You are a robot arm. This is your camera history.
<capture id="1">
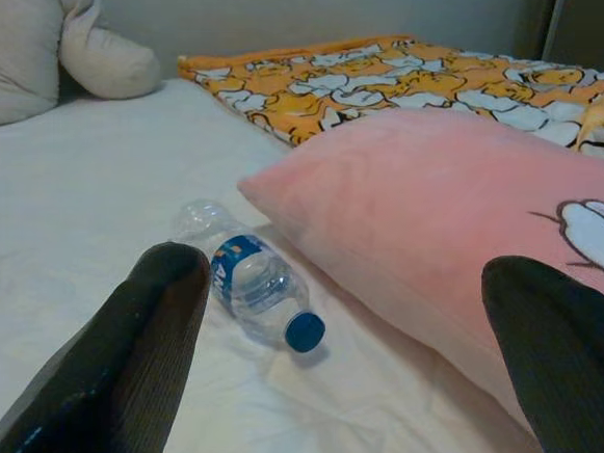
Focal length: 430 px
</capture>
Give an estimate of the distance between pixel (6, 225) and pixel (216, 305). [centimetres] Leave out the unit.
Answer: 32.7
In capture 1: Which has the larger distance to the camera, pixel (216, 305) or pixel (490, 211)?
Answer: pixel (216, 305)
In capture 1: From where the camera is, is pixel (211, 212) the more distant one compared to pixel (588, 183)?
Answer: Yes.
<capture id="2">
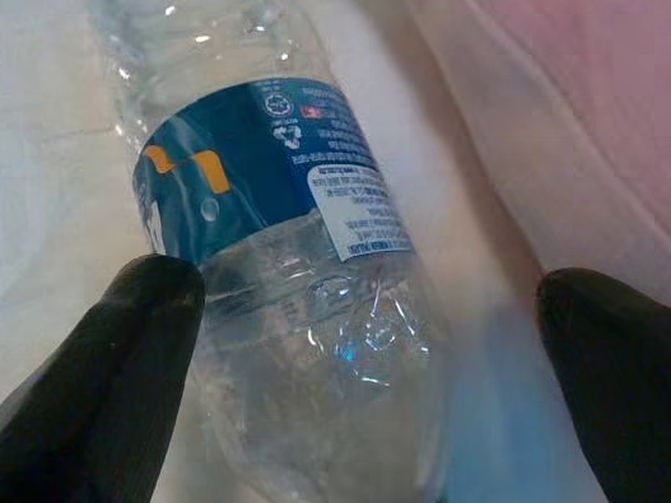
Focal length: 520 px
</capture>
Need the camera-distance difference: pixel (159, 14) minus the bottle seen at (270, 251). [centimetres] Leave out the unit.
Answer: 2.4
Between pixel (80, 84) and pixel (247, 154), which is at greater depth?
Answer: pixel (80, 84)
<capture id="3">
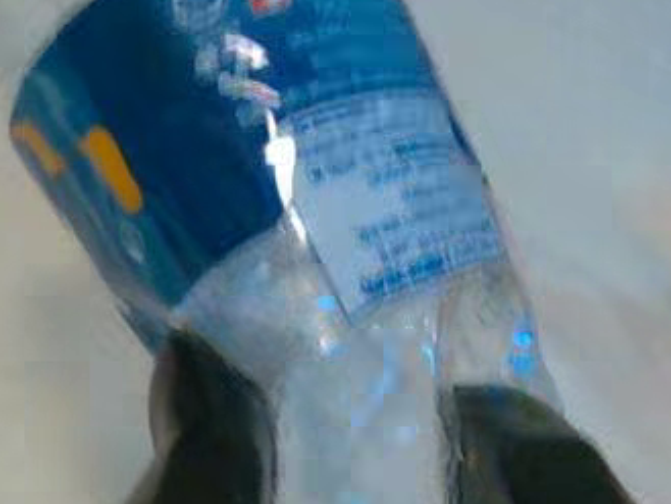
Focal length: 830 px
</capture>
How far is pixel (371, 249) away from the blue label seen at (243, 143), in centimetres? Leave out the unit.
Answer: 2.0
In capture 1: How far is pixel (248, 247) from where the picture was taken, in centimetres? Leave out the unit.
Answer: 34.9
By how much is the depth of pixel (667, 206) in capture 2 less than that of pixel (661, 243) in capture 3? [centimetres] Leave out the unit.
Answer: 26.5
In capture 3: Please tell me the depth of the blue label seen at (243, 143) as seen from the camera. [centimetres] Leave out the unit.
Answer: 10.3
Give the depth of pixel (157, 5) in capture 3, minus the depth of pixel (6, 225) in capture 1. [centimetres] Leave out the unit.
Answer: -41.3
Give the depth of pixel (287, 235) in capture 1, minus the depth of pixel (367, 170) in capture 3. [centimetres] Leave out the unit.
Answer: 28.8
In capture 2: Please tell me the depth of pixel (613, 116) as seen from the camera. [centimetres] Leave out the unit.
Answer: 9.6
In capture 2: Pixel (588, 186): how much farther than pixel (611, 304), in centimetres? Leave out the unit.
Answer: 2.4
